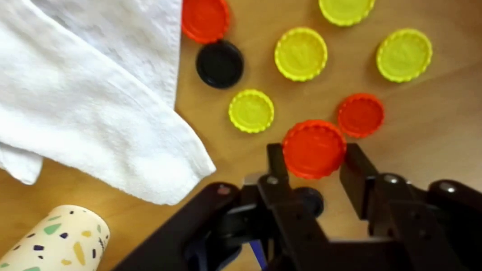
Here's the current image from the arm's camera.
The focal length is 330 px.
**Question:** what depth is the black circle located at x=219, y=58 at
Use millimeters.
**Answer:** Roughly 216 mm.

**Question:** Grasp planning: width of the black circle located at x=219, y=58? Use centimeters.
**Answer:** My estimate is 3 cm.

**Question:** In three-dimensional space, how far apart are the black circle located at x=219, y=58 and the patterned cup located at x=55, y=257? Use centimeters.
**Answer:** Approximately 21 cm.

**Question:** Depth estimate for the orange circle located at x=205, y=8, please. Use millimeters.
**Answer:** I'd estimate 201 mm.

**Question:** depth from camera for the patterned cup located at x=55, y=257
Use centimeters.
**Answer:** 26 cm from the camera.

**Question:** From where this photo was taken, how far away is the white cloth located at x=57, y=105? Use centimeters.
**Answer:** Estimated at 23 cm.

